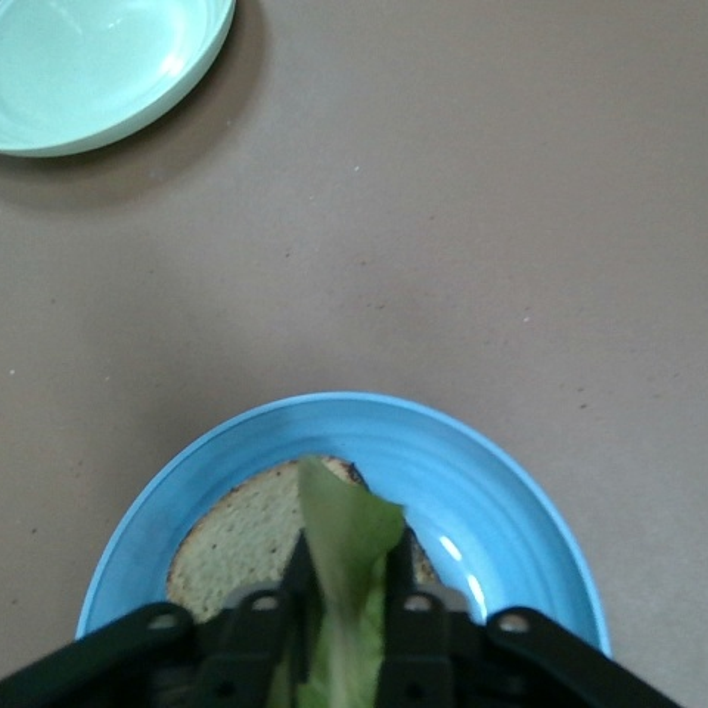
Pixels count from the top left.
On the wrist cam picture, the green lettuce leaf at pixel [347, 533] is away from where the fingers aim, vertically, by 0.02 m up.
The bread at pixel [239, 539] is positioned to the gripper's left.
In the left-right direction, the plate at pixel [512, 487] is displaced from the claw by 0.06 m to the right.
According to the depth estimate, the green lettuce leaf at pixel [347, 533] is 0.13 m from the camera.
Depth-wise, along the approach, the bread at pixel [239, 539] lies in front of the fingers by 0.06 m.
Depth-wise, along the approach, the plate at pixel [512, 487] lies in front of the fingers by 0.06 m.
